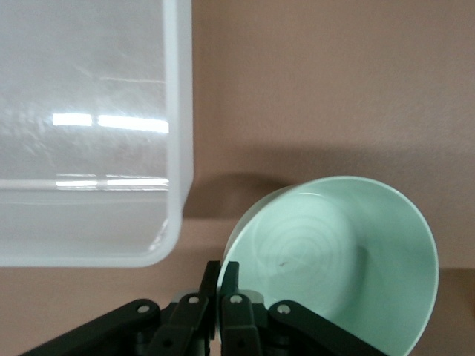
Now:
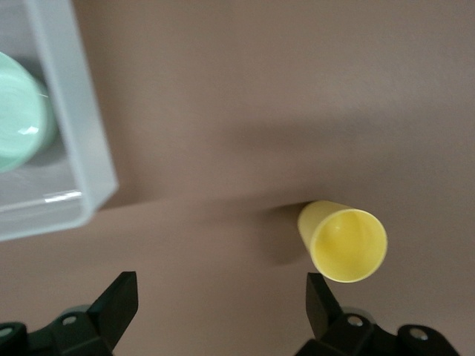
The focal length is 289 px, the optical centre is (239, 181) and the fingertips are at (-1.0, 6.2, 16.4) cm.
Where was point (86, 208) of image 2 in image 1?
[172, 225]
